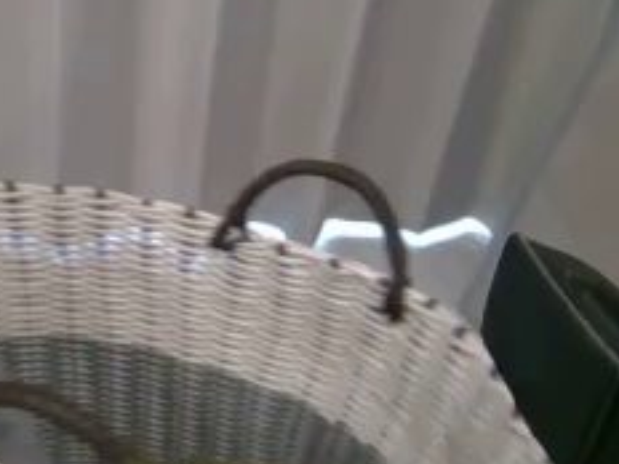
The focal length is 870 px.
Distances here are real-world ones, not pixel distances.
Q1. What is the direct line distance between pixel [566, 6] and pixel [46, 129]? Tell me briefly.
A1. Approximately 80 centimeters.

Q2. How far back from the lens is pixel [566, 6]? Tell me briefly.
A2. Depth: 143 centimeters.

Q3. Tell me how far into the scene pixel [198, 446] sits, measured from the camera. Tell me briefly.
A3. 74 centimeters.

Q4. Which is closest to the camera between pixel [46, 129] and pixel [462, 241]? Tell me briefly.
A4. Pixel [46, 129].

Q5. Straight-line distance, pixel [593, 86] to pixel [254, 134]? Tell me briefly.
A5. Straight line: 46 centimeters.

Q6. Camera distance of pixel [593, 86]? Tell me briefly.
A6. 128 centimeters.

